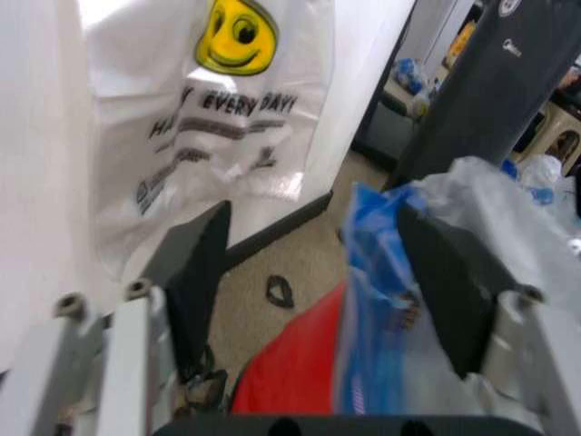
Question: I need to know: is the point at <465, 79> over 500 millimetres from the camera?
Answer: Yes

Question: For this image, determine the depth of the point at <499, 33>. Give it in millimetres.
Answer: 688 millimetres

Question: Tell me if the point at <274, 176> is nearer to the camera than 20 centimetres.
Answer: No

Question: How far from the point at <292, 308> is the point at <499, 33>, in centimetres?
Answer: 67.6 centimetres

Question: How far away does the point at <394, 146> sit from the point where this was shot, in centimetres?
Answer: 128.9 centimetres

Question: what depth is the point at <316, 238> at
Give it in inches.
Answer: 31.1 inches

